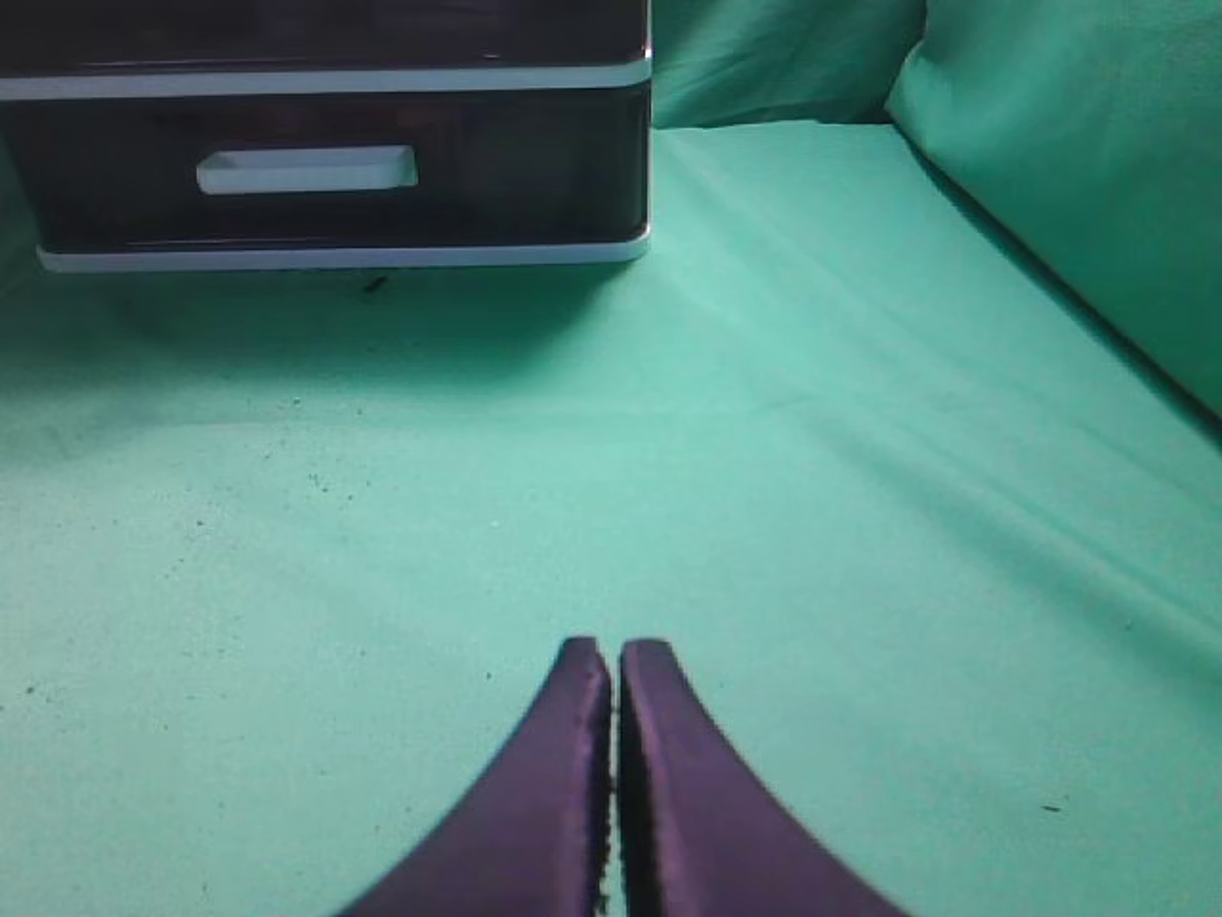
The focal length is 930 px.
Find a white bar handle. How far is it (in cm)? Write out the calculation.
Position in the image: (333, 167)
Opposite edges: (197, 173), (414, 167)
Size in the image = √((414 − 197)² + (173 − 167)²) = 217 px
Actual size ≈ 9.5 cm
Distance = focal length × actual size ÷ size in the image = 930 × 9.5 ÷ 217 = 40.7 cm
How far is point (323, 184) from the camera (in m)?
0.424
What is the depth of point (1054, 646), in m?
0.274
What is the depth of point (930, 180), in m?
0.536
